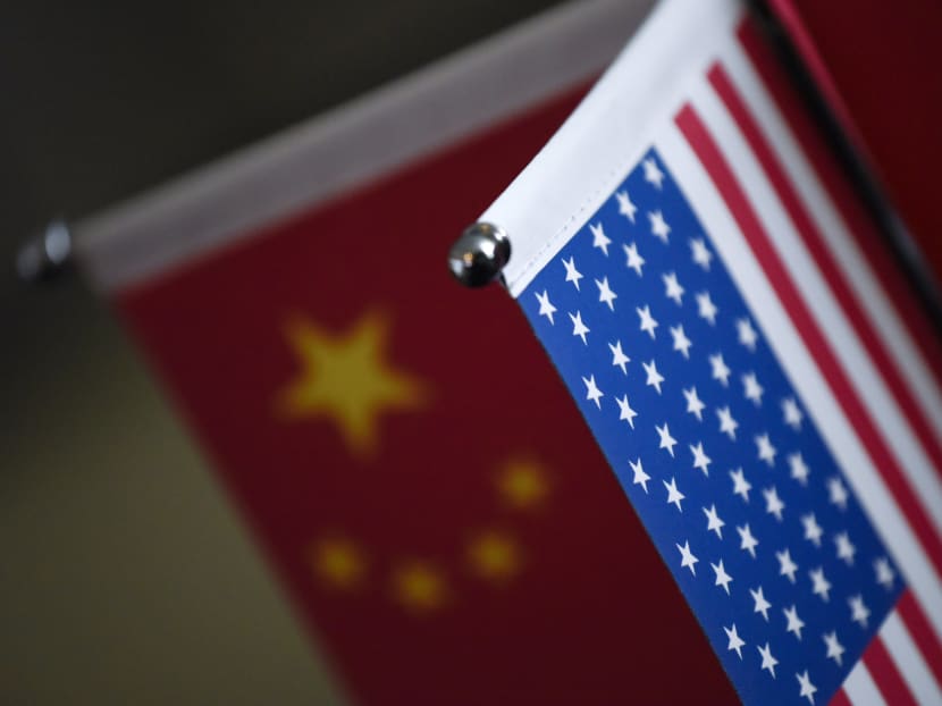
The estimated width of the black flagpole tip at x=479, y=254 is fourteen millimetres.
